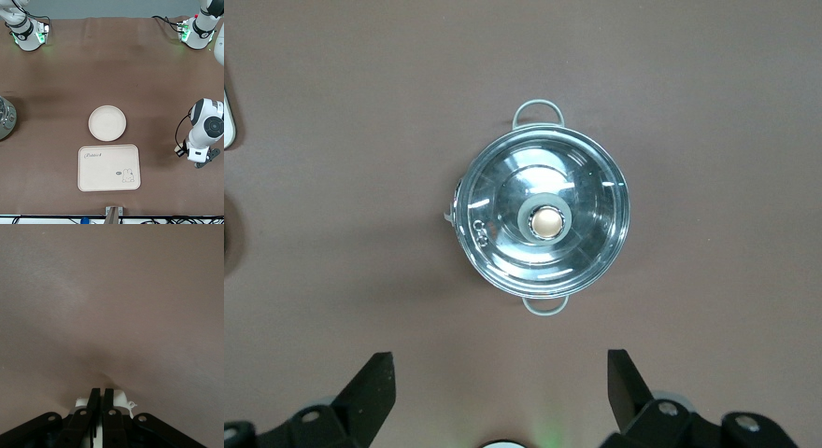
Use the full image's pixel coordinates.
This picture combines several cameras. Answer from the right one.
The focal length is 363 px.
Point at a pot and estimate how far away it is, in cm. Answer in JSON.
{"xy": [542, 220], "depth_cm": 44.3}
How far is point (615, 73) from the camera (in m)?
0.591
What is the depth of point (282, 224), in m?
0.614
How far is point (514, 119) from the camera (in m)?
0.489
